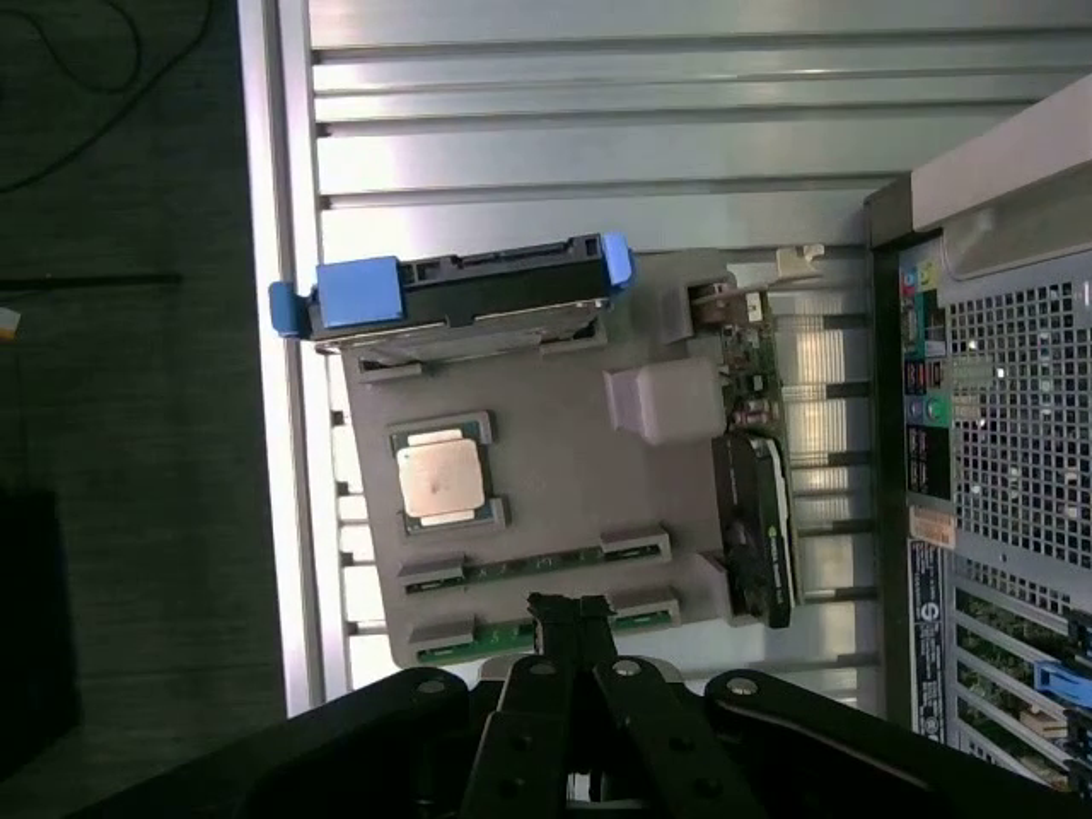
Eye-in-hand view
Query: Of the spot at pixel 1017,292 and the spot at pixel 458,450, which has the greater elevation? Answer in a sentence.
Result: It's the spot at pixel 1017,292.
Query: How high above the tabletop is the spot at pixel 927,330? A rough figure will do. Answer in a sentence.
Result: Its height is 4 cm.
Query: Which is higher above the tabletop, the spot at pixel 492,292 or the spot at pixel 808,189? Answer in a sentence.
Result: It's the spot at pixel 492,292.
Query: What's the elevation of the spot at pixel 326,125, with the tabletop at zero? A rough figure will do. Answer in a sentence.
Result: Its height is 0 cm.
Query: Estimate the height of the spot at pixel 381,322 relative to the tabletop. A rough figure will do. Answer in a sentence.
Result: It's 16 cm up.
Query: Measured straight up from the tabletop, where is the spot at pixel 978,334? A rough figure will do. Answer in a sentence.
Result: Its height is 8 cm.
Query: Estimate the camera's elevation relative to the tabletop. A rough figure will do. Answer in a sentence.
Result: It's 38 cm up.
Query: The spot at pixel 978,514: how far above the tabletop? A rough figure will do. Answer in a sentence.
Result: Its height is 8 cm.
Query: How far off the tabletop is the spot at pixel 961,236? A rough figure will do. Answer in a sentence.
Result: It's 7 cm up.
